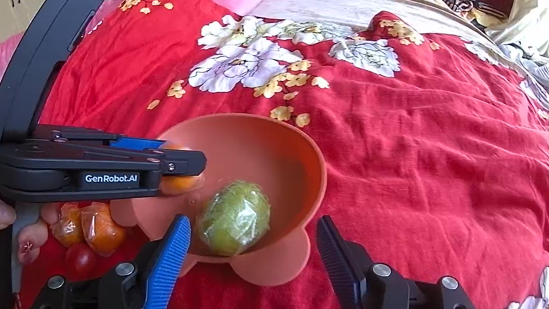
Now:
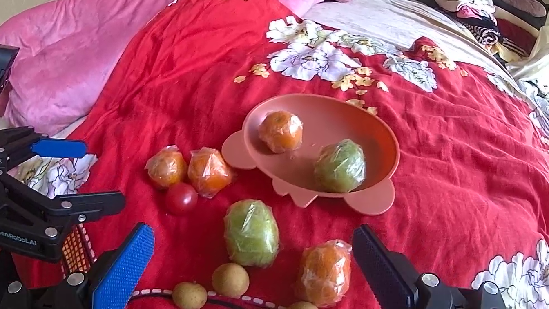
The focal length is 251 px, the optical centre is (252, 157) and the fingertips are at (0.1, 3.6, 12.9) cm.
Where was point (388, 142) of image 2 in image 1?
[315, 166]
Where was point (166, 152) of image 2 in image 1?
[65, 210]
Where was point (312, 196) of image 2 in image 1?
[191, 262]
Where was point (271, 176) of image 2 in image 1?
[150, 236]
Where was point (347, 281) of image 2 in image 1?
out of view
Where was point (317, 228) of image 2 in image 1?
[204, 300]
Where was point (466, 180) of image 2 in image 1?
[439, 200]
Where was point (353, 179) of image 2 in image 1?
[239, 240]
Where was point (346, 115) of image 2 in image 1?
[262, 133]
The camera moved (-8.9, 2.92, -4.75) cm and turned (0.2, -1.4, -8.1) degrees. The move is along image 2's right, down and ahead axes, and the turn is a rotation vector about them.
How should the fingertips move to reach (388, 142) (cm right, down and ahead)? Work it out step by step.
Match in image 1: (315, 166)
Lens distortion: too large to triangulate
Estimated depth ~ 22.7 cm
Right of the camera ~ 13.8 cm
Down from the camera ~ -1.5 cm
From the fingertips = (right, down, depth) - fingertips = (13.8, -1.5, 22.7) - (0.1, 3.6, 12.9) = (13.7, -5.1, 9.8) cm
Would closing now pinch that exact spot? no
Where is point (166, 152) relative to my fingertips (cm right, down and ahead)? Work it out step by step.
Match in image 1: (65, 210)
Lens distortion: too large to triangulate
Estimated depth ~ 22.6 cm
Right of the camera ~ -8.0 cm
Down from the camera ~ -0.5 cm
From the fingertips = (right, down, depth) - fingertips = (-8.0, -0.5, 22.6) - (0.1, 3.6, 12.9) = (-8.1, -4.1, 9.7) cm
Would closing now pinch that exact spot? no
